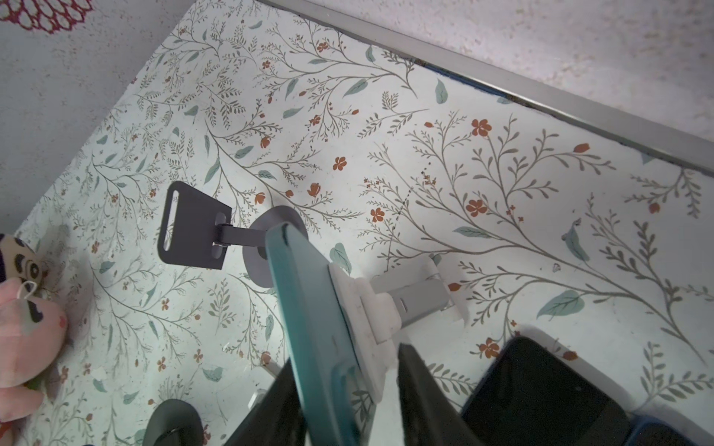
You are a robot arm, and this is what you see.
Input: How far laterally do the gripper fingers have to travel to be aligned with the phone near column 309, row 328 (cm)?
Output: 1.2 centimetres left
